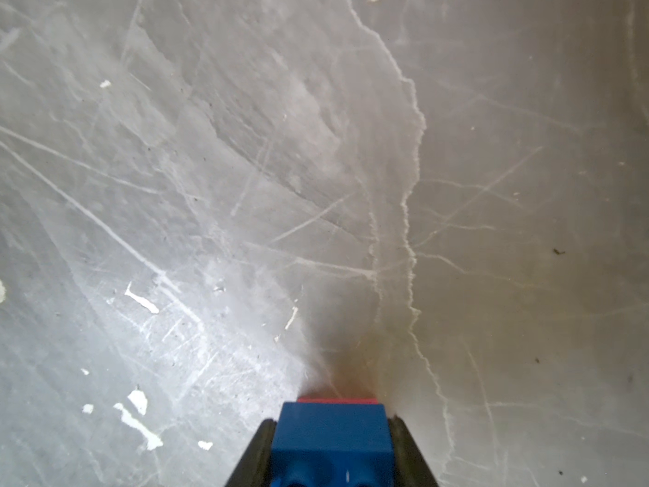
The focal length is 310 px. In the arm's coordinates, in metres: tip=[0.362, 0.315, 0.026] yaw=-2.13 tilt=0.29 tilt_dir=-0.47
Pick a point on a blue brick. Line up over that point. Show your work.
Blue brick: at (333, 443)
Where the gripper would land: (326, 435)
Gap right in the image ≈ 0.002 m
Gap up in the image ≈ 0.013 m, after correcting for the viewing angle (in raw pixels, the point is below the landing spot)
Image right, in the arm's axes = (cos(yaw), sin(yaw)) = (cos(-2.13), sin(-2.13)) = (-0.531, -0.848)
Image up, in the arm's axes = (-sin(yaw), cos(yaw)) = (0.848, -0.531)
Move = gap right · image right + gap up · image up = 0.002 · (-0.531, -0.848) + 0.013 · (0.848, -0.531) = (0.010, -0.009) m
New position = tip + move = (0.362, 0.315) + (0.010, -0.009) = (0.372, 0.306) m
Distance to move = √(0.010² + (-0.009)²) = 0.013 m
Lined up already (within 0.02 m)? 0.013 < 0.02, so yes
